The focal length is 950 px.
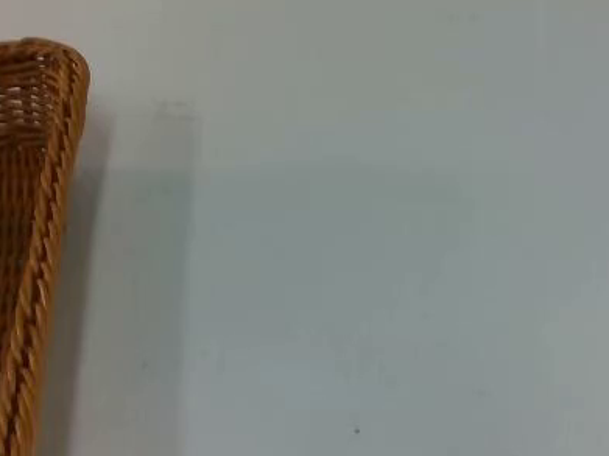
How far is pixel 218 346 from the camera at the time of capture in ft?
1.552

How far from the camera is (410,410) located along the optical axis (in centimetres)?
44.3

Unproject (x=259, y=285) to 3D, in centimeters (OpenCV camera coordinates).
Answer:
(-2.4, 3.0, 50.0)

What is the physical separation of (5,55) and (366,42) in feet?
0.767

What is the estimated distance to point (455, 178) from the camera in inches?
21.70

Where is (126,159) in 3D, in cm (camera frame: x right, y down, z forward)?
(-10.5, -4.0, 57.2)

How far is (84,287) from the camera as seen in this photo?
50.4 centimetres

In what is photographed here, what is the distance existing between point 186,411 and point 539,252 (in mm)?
207

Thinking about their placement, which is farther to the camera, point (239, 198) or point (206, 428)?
point (239, 198)

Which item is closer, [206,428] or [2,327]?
[206,428]

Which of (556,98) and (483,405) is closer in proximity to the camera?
(483,405)

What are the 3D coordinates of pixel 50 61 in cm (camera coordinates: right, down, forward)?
(-14.0, -9.2, 53.8)

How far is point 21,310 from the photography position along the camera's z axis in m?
0.412

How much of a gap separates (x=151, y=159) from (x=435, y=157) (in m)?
0.168

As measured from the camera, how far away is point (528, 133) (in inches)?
22.67

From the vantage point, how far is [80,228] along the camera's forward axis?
0.534 metres

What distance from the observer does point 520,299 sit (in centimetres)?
48.7

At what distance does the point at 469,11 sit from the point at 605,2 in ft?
0.311

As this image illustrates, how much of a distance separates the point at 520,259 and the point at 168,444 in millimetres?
209

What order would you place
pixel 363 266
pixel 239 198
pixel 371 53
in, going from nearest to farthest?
pixel 363 266 → pixel 239 198 → pixel 371 53

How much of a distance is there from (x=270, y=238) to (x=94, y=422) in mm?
141

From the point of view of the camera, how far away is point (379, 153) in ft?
1.864

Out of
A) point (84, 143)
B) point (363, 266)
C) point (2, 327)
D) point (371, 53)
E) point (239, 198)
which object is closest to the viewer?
point (2, 327)
